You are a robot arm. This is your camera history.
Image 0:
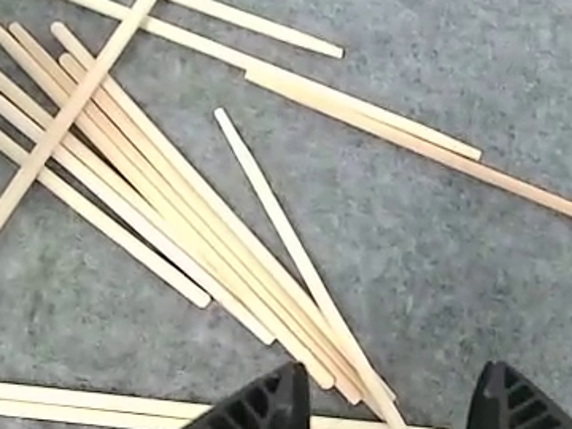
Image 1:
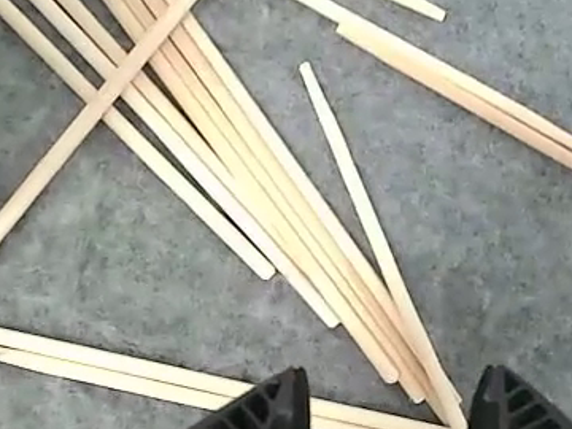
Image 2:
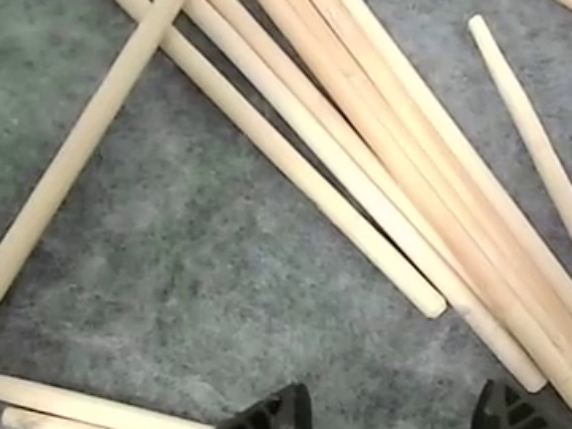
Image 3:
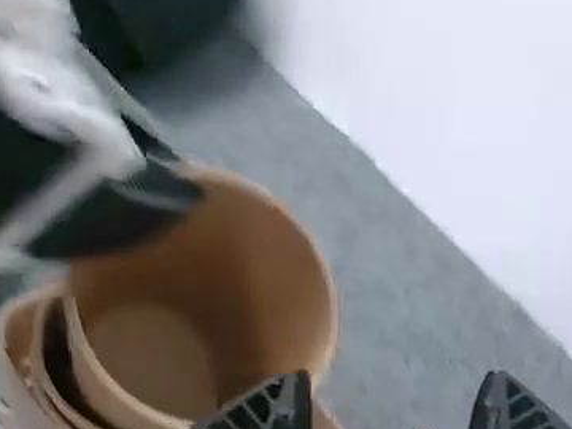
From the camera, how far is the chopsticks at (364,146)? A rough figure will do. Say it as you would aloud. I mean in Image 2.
seventeen centimetres
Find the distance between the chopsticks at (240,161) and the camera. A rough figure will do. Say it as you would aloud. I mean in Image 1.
twenty-six centimetres
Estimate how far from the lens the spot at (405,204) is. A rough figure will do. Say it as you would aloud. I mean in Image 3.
sixty-four centimetres
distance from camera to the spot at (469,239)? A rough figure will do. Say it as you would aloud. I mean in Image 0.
thirty centimetres
